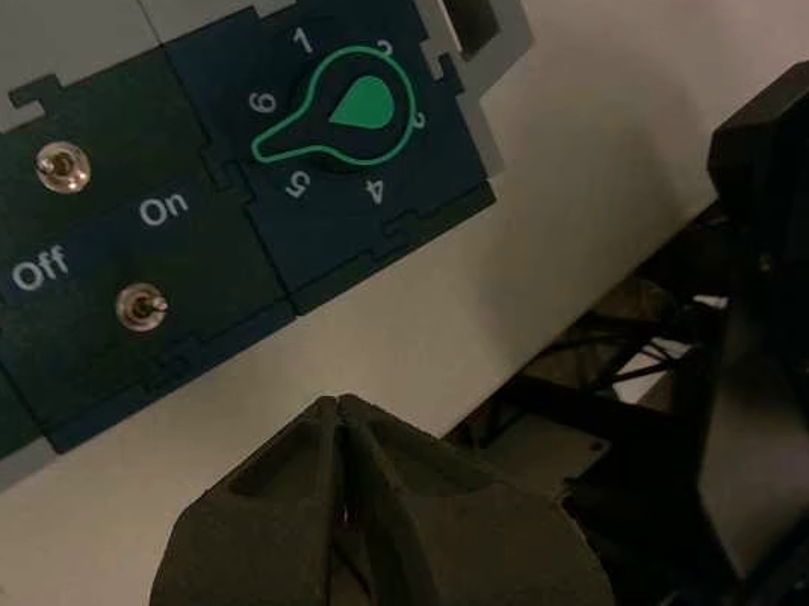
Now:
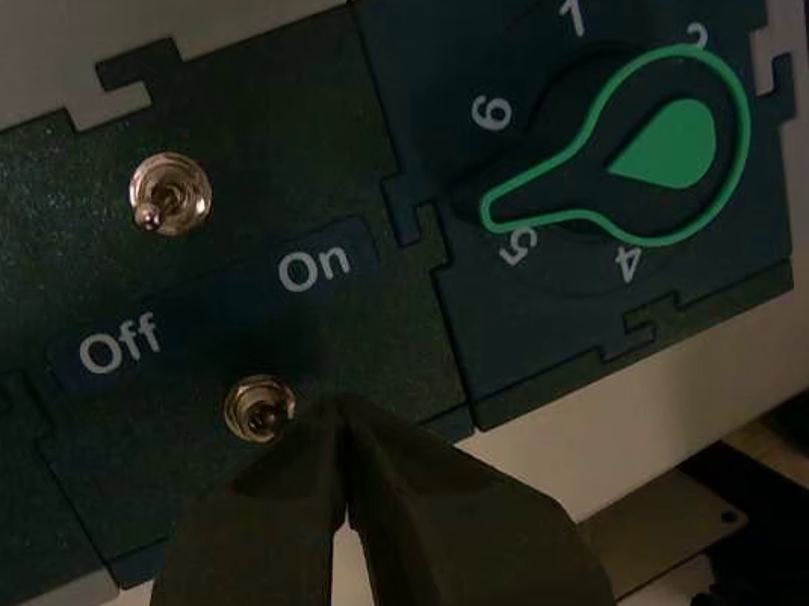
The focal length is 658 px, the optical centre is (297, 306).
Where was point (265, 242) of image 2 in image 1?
[129, 194]
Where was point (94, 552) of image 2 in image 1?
[35, 424]
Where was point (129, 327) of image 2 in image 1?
[45, 256]
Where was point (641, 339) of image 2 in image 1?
[399, 242]
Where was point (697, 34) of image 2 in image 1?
[385, 46]
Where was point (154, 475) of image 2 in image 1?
[73, 361]
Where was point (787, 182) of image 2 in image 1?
[470, 131]
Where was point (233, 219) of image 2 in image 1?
[106, 181]
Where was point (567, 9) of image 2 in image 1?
[298, 38]
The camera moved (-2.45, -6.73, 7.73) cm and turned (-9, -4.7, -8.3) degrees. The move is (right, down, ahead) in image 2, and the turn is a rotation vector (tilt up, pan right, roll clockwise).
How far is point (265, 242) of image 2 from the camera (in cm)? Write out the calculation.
Match in image 1: (129, 194)
Lens distortion: small
Corrected for the turn = (129, 194) rotated by (9, 4.7, 8.3) degrees = (205, 67)
Parallax in y = 67 - 242 = -175 px
Pixels from centre = 67 - 306 = -239 px
Depth = (focal length × move down - pixels from centre × move ahead) / parallax = (658 × (-6.73) - (-239) × 7.73) / (-175) = (-4428.34 - (-1847.47)) / (-175) = -2580.87 / (-175) = 14.7 cm
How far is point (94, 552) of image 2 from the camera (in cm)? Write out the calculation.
Match in image 1: (35, 424)
Lens distortion: small
Corrected for the turn = (35, 424) rotated by (9, 4.7, 8.3) degrees = (92, 284)
Parallax in y = 284 - 552 = -268 px
Pixels from centre = 284 - 306 = -22 px
Depth = (focal length × move down - pixels from centre × move ahead) / parallax = (658 × (-6.73) - (-22) × 7.73) / (-268) = (-4428.34 - (-170.06)) / (-268) = -4258.28 / (-268) = 15.9 cm
